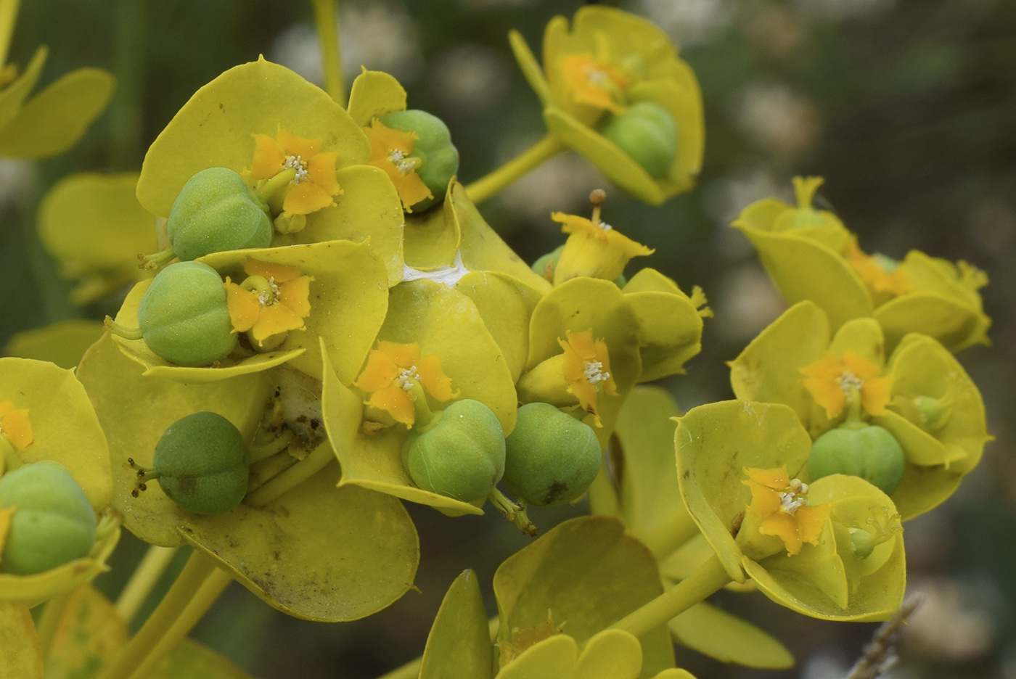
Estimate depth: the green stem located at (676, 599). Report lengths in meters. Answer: About 0.074 m
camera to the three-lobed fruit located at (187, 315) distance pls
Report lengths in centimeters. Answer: About 6.5 cm
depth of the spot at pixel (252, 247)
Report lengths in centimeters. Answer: About 6.9 cm
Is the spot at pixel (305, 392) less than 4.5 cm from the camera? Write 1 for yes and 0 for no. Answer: 0
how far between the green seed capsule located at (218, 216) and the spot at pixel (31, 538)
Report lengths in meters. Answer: About 0.016 m
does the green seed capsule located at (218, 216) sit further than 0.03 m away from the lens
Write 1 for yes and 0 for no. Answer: 1
